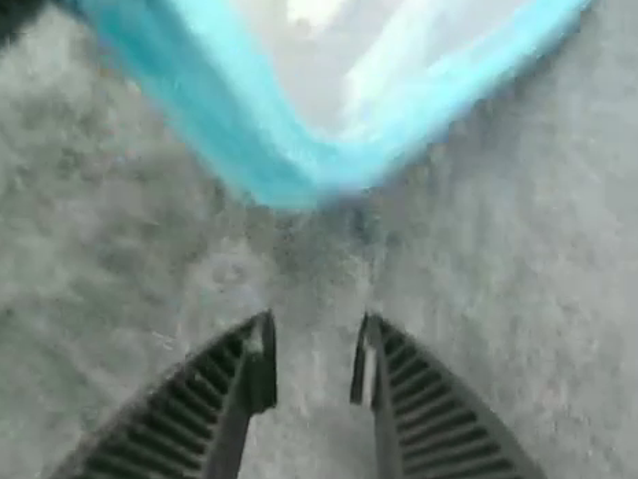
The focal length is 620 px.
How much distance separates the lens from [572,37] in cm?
25.9

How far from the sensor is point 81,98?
0.672ft

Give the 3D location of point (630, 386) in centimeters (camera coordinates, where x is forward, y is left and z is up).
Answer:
(21.0, -10.6, -5.0)

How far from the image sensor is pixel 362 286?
0.667ft

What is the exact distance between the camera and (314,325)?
197 mm

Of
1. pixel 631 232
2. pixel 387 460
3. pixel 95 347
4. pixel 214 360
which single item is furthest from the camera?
pixel 631 232

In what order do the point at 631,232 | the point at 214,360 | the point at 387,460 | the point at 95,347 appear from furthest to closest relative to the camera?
the point at 631,232 > the point at 95,347 > the point at 214,360 > the point at 387,460

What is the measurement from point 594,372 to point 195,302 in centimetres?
13.5

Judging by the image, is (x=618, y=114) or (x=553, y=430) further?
(x=618, y=114)

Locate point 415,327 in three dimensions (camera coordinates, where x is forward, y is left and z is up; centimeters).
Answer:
(20.2, -3.1, -2.9)

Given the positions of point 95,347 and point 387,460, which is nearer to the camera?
point 387,460

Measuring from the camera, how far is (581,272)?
22.0 centimetres

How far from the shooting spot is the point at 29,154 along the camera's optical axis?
19.7 cm

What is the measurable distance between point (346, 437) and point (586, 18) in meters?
0.203

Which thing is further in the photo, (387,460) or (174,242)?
(174,242)

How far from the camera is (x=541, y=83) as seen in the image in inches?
9.67

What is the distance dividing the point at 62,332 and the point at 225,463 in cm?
9.8

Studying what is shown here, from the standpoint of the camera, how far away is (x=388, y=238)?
0.689 ft

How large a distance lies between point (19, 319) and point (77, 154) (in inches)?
2.12

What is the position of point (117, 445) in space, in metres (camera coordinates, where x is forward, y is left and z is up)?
(0.095, 0.031, -0.031)

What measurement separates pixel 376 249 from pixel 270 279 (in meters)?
0.037

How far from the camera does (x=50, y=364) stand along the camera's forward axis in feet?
0.591

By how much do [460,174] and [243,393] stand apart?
135 millimetres
